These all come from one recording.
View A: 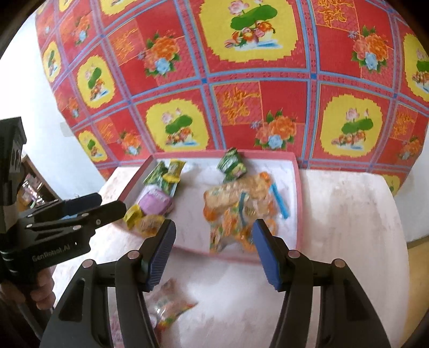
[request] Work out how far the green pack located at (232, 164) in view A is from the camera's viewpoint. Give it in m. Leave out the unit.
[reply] 0.238
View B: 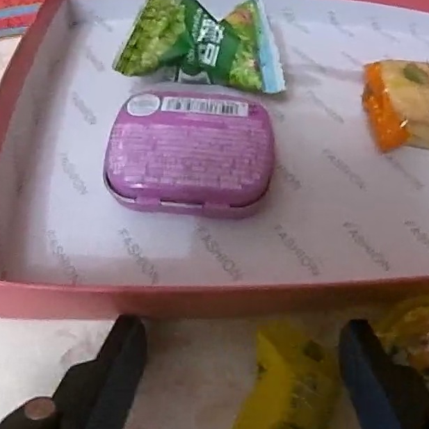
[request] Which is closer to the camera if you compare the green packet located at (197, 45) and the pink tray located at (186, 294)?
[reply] pink tray
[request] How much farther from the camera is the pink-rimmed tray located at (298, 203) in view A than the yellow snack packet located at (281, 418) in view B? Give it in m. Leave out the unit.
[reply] 0.084
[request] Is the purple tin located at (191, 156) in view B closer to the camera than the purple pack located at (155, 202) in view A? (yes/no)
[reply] yes
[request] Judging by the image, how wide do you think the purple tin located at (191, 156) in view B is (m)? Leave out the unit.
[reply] 0.059
